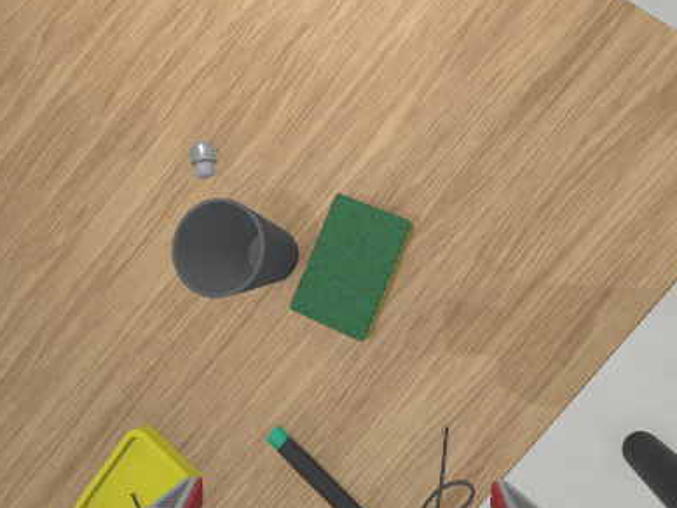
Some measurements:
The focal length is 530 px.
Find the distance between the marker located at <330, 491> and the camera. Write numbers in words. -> four hundred fifty-seven millimetres
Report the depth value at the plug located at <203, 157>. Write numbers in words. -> four hundred ninety-five millimetres
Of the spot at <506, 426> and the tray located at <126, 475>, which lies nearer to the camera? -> the spot at <506, 426>
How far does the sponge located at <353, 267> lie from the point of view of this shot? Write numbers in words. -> four hundred forty-two millimetres
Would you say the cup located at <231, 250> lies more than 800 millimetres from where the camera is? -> no
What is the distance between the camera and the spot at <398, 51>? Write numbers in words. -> four hundred seventy-seven millimetres
